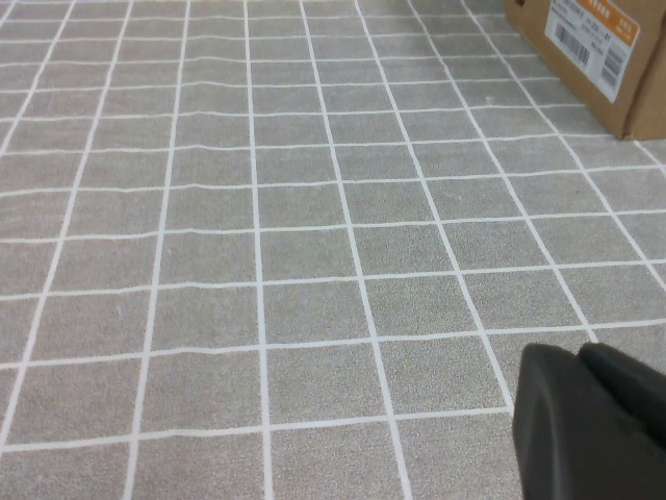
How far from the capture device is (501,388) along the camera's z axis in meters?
0.25

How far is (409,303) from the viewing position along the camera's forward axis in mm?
279

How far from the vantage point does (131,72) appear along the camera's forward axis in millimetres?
428

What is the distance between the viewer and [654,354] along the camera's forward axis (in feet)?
0.86

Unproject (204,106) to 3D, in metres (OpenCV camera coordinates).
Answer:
(-0.078, -0.096, 0.398)

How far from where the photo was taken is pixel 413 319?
272mm

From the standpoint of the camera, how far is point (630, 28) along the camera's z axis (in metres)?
0.36

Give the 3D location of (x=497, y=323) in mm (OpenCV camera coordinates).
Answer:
(73, 28, 272)

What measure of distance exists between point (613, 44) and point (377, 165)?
0.16m

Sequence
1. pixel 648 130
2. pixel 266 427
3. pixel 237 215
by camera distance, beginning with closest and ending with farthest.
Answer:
1. pixel 266 427
2. pixel 237 215
3. pixel 648 130

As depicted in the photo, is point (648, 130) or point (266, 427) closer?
point (266, 427)

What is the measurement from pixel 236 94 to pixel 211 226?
0.440 feet

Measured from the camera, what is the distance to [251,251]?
11.79 inches

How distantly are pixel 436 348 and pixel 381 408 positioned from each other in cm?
3.9

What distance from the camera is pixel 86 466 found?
8.54 inches

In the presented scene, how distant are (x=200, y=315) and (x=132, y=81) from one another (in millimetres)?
218

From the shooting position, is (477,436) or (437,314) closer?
(477,436)

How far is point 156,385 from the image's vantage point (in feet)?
0.79

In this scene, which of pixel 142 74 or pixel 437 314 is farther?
pixel 142 74

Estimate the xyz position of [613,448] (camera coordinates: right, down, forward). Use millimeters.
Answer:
(33, 22, 73)

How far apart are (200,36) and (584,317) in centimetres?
34.4

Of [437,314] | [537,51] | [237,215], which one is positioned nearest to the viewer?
[437,314]

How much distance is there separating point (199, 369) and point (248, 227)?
3.48 inches
